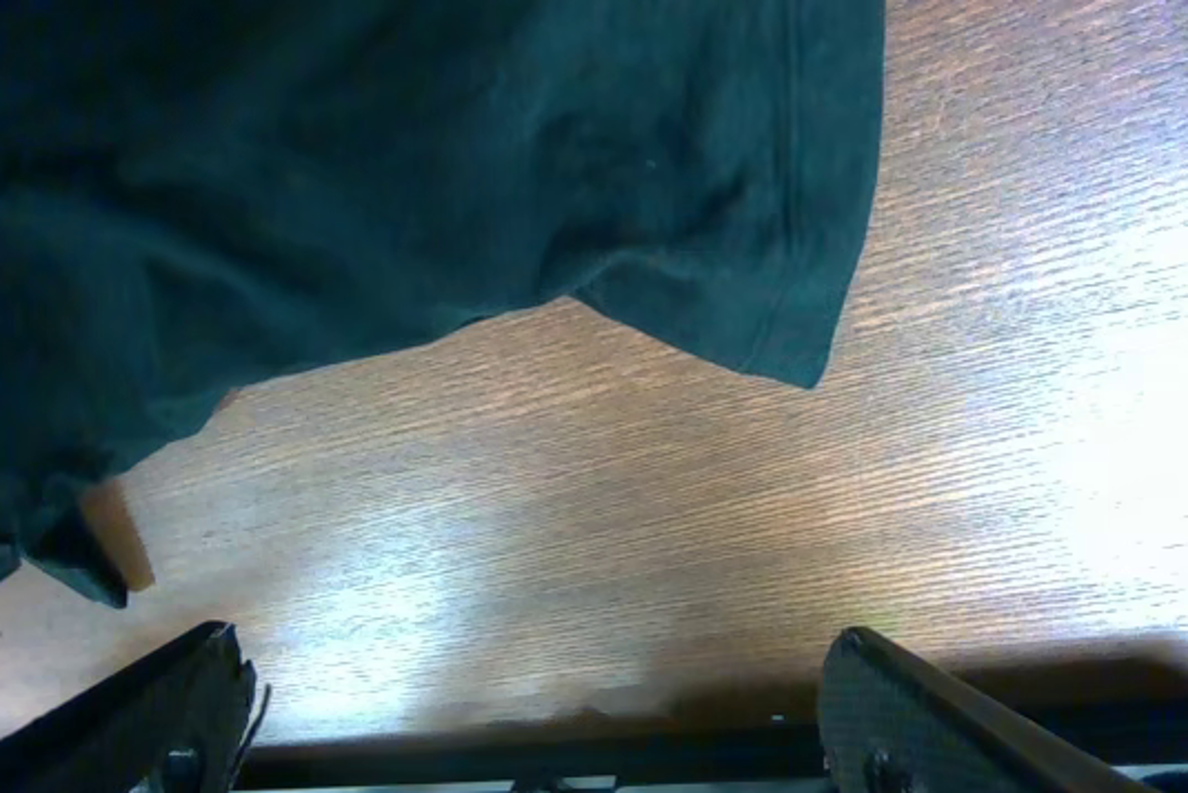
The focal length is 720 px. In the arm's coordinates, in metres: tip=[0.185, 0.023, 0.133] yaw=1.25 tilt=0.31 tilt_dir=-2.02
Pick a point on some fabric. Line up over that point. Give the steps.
Fabric: at (180, 198)
Going straight down, the gripper lands at: (675, 344)
Error right in the image: about -0.172 m
Error up in the image: about 0.037 m
Image right, in the arm's axes = (cos(yaw), sin(yaw)) = (cos(1.25), sin(1.25)) = (0.315, 0.949)
Image up, in the arm's axes = (-sin(yaw), cos(yaw)) = (-0.949, 0.315)
Move = error right * image right + error up * image up = -0.172 * (0.315, 0.949) + 0.037 * (-0.949, 0.315) = (-0.089, -0.152) m
Goal = tip + move = (0.185, 0.023) + (-0.089, -0.152) = (0.096, -0.129) m
Length of the move = sqrt((-0.089)^2 + (-0.152)^2) = 0.176 m
Lined up already (within 0.02 m)? 0.176 >= 0.02, so no
